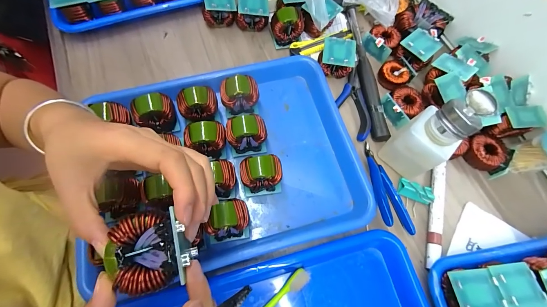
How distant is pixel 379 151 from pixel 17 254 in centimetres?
40.3

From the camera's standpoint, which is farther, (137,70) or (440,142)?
(137,70)

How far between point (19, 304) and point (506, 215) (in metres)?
0.546

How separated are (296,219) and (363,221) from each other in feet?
0.254

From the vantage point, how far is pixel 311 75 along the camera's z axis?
36.8cm

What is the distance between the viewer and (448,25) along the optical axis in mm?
416

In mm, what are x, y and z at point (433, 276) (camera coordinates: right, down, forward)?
(175, 135, 277)

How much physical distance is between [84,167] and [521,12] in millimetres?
507

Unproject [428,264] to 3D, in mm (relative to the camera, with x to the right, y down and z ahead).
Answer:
(183, 131, 300)

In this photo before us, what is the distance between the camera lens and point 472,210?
1.090ft

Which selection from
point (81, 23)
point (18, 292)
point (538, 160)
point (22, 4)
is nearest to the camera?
point (18, 292)

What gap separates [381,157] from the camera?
0.351 m

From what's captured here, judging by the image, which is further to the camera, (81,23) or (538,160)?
(81,23)

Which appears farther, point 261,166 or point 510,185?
point 510,185

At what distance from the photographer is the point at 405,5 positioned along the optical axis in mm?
423

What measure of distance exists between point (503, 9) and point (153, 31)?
507 mm

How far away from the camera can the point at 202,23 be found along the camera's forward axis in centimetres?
41.9

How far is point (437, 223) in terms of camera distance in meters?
0.312

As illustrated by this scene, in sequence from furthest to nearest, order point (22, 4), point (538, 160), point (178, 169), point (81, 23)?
point (22, 4) → point (81, 23) → point (538, 160) → point (178, 169)

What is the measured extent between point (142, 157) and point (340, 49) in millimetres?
308

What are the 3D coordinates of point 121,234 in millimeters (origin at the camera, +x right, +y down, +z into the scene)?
(-91, 49, 153)

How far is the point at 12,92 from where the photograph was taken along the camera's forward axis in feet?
0.929

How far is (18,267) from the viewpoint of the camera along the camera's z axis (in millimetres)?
219
